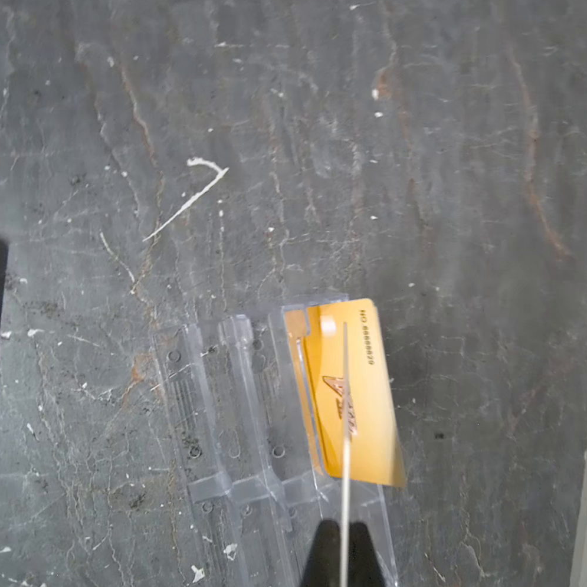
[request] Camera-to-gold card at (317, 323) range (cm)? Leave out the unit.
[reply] 19.4
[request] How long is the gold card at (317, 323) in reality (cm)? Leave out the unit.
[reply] 8.2
